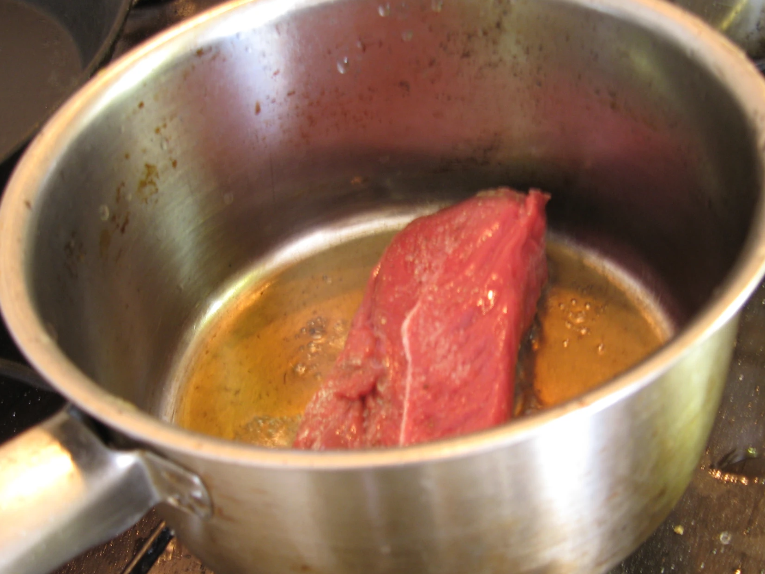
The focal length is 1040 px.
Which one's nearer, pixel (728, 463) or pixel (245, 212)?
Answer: Pixel (728, 463)
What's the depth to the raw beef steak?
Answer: 12.2 inches
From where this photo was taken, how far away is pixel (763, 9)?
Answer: 13.6 inches
